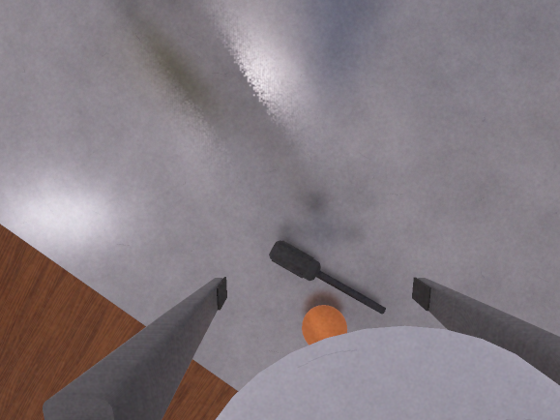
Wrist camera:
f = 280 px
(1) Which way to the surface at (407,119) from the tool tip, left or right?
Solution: right
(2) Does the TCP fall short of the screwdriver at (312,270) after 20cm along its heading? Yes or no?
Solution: No
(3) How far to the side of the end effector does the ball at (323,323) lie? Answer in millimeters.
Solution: right: 15
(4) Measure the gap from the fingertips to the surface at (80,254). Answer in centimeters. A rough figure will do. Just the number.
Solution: 29
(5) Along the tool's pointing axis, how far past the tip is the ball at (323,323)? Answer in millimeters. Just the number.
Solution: 88
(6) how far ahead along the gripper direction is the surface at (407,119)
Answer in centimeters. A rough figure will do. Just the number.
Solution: 13
